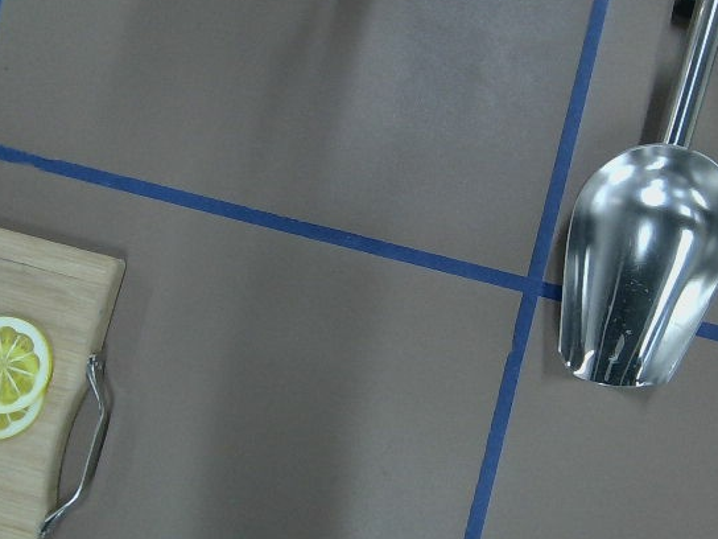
Question: Depth to the surface at x=91, y=221, please.
(A) 27.8 centimeters (B) 40.7 centimeters
Answer: (B) 40.7 centimeters

Question: How far is the surface at x=16, y=61 from where the picture was taken?
(A) 42.0 centimeters (B) 29.1 centimeters (C) 60.8 centimeters (D) 20.1 centimeters
Answer: (A) 42.0 centimeters

Question: Give me the range from the camera to the surface at x=565, y=378.
(A) 11.0 centimeters (B) 20.5 centimeters (C) 5.9 centimeters (D) 38.2 centimeters
Answer: (D) 38.2 centimeters

Question: Estimate the real-world distance between the surface at x=16, y=61 and the surface at x=207, y=496.
(A) 31.8 centimeters (B) 131.5 centimeters (C) 64.6 centimeters
Answer: (A) 31.8 centimeters

Question: How far back from the lens is the surface at x=298, y=101?
(A) 77.5 centimeters (B) 40.8 centimeters
Answer: (B) 40.8 centimeters

